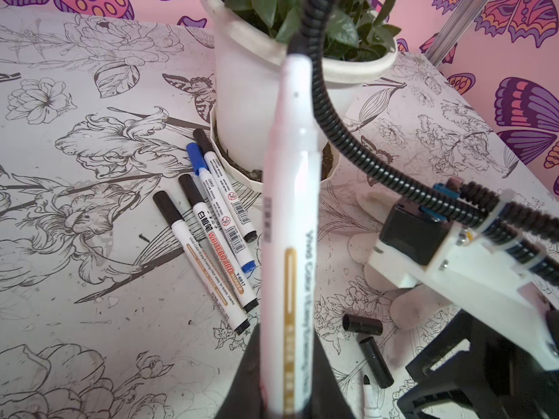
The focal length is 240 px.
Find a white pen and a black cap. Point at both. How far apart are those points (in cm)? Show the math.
White pen: pixel (242, 220), depth ≈ 22.5 cm
Black cap: pixel (169, 211), depth ≈ 21.2 cm
Difference across the image ≈ 6.3 cm
Depth difference = 22.5 - 21.2 = 1.3 cm
Straight-line distance = √(difference across the image² + depth difference²) = √(6.3² + 1.3²) = 6.4 cm
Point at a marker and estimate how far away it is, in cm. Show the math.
Pixel: (235, 315)
Edge pixels: (155, 192), (244, 330)
Apparent size = √((244 - 155)² + (330 - 192)²) = 164 px
Actual size ≈ 13.8 cm
Distance from the camera = focal length · actual size / apparent size = 240 · 13.8 / 164 = 20.2 cm
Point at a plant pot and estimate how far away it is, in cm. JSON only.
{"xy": [249, 54], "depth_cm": 16.0}
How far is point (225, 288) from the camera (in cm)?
19.2
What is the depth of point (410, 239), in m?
0.136
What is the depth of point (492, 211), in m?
0.112
